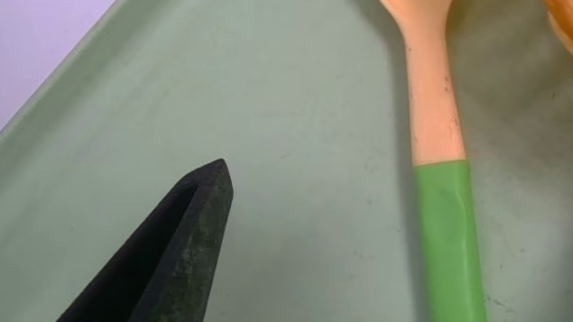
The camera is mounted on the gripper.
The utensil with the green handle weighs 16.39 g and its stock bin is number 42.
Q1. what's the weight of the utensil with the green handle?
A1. The utensil weighs 16.39 g.

Q2. Measure how far pixel (136, 286) and the spoon at pixel (457, 307) are from each other. I need it in inches.
A2. 3 inches

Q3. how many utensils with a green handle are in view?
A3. There is one utensil with a green handle.

Q4. What distance separates the spoon at pixel (457, 307) from the camera in inches?
A4. 5 inches

Q5. Seen from the camera, which is farther off, the green tray at pixel (96, 190) or pixel (400, 79)?
A5. the green tray at pixel (96, 190)

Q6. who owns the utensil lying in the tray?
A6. Can't tell from the photo.

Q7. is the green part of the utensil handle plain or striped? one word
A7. Plain

